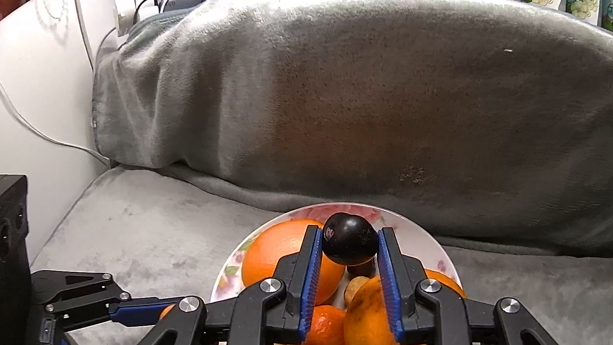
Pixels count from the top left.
How wide does the hand have to open to take the dark round fruit at pixel 350,240? Roughly is fine. -> 24 mm
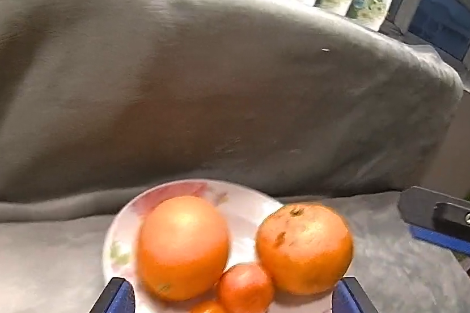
How wide does the hand have to open to take the large orange at pixel 185,238? Roughly is fine. -> 60 mm
